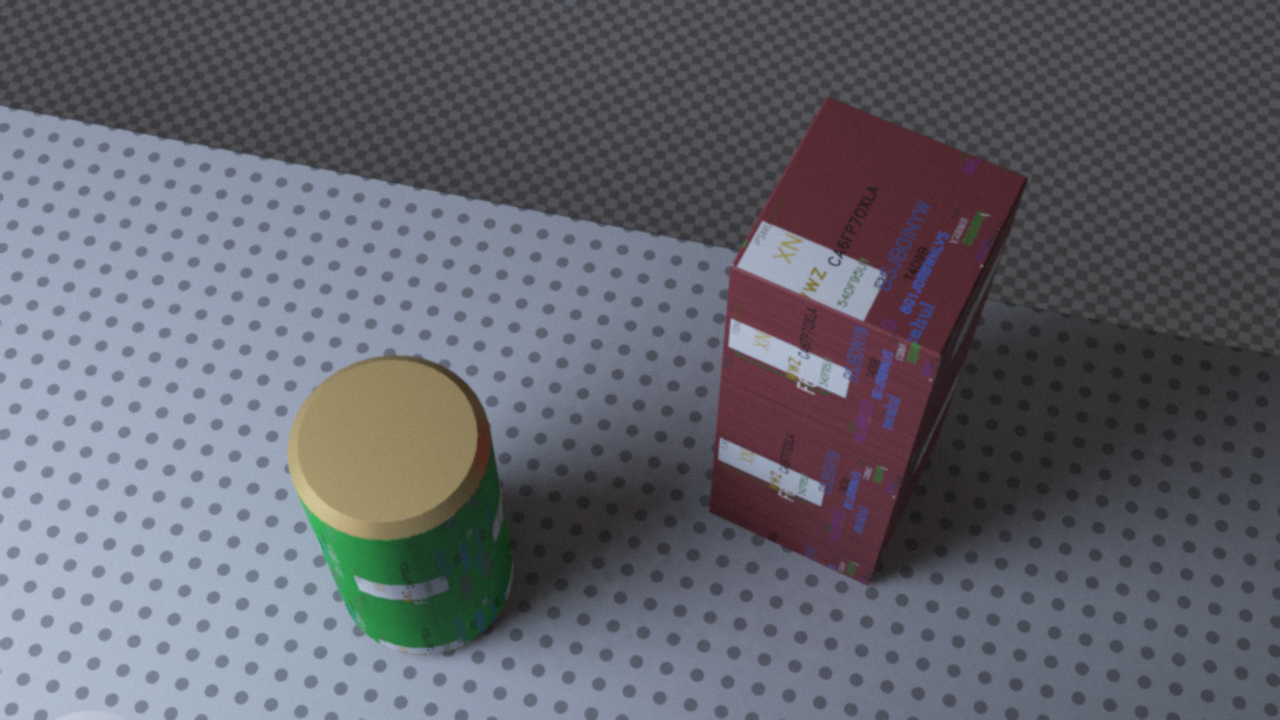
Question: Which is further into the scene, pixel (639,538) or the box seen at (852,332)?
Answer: pixel (639,538)

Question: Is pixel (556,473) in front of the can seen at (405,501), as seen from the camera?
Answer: No

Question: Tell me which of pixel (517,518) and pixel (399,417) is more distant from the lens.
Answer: pixel (517,518)

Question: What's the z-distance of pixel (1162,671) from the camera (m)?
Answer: 0.660

